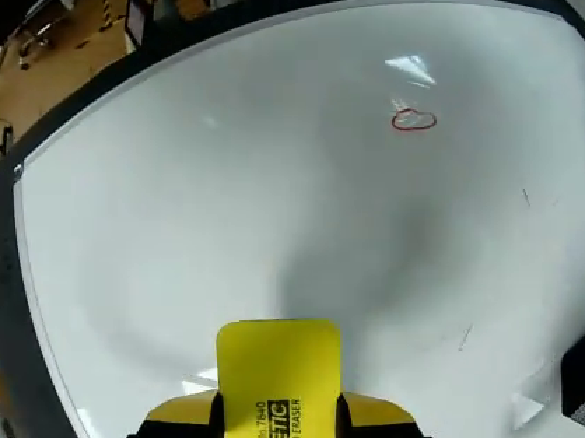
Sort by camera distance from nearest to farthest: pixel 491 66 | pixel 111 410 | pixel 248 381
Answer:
pixel 248 381
pixel 111 410
pixel 491 66

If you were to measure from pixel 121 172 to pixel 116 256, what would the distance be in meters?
0.069

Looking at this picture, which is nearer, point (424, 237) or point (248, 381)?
point (248, 381)

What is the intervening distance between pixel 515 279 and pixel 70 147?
0.406 m

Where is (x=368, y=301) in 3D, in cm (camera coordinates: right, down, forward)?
(5.0, 5.2, 18.1)

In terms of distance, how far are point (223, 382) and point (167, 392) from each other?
0.121 meters

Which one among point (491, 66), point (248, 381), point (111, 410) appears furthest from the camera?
point (491, 66)

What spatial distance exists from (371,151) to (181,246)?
0.149 metres

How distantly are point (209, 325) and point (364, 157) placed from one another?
0.515 ft

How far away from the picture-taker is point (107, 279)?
193 millimetres

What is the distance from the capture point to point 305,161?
0.665 ft

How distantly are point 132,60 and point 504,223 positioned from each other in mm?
373

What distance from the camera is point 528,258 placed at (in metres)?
0.180

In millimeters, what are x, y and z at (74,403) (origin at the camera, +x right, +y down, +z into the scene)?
(-196, 156, 171)

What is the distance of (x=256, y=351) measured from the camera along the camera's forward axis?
0.320 ft

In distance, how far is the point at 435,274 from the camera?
182 millimetres

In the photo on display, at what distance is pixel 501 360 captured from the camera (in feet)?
0.540

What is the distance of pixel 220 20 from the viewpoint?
0.248 meters

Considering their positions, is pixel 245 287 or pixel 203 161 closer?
pixel 245 287

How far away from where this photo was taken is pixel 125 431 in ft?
0.541

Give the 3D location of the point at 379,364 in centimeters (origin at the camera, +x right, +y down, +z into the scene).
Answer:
(5.9, 9.4, 17.1)

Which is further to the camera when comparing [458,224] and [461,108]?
[461,108]

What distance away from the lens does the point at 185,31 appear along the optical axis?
0.815 feet
